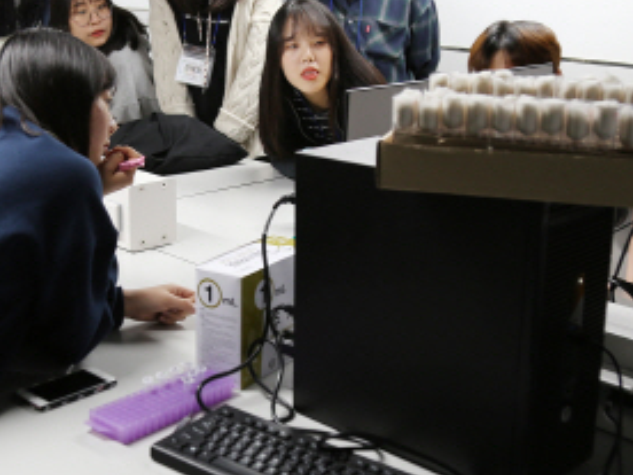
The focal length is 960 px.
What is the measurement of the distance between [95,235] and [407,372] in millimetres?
475

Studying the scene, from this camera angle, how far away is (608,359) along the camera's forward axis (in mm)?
1412

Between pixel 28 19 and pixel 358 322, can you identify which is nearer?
pixel 358 322

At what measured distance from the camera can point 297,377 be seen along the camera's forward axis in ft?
4.74

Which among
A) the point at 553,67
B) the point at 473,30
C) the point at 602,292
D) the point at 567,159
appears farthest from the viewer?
the point at 473,30

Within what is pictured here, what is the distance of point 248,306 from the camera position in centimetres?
154

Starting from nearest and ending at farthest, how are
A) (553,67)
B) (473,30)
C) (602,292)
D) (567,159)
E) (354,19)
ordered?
(567,159), (602,292), (553,67), (354,19), (473,30)

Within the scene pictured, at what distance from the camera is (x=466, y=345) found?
1.23m

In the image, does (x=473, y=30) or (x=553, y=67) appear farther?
(x=473, y=30)

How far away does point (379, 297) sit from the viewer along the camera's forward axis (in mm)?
1306

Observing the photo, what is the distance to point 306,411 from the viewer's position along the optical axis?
4.75 feet

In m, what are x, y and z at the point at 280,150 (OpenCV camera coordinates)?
(-0.11, -0.26, 2.89)

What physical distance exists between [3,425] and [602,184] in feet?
2.93

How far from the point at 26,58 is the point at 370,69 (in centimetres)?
147

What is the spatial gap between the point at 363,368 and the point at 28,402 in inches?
20.7

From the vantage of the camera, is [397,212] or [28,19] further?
[28,19]

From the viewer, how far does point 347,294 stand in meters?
1.34

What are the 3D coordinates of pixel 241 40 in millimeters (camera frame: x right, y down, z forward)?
(-276, -724, 3504)

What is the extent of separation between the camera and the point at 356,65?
109 inches

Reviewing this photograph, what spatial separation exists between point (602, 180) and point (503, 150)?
108 mm

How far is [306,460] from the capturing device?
1.29 metres

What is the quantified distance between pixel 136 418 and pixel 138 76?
8.34 feet

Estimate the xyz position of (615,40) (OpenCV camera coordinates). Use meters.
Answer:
(1.09, -0.73, 3.70)
